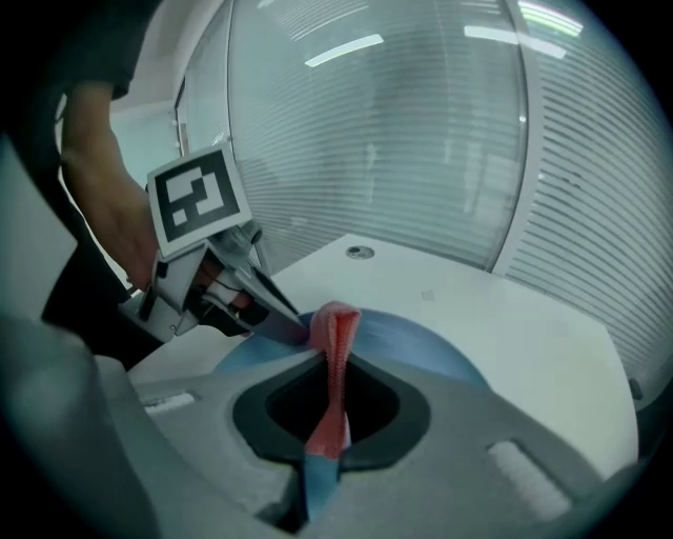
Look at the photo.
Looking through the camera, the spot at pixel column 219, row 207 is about 8.2 cm away.
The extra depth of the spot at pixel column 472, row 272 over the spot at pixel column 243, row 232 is 14.5 cm.
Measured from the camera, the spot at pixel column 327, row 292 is 25.5 cm away.
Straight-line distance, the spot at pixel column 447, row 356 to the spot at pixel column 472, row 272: 23.6 cm.
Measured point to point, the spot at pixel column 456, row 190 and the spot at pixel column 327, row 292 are 34.2 cm apart.
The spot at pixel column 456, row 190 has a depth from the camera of 27.1 cm.
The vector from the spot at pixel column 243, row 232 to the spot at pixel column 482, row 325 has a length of 31.7 cm.
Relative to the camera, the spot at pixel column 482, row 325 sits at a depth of 17.2 cm.
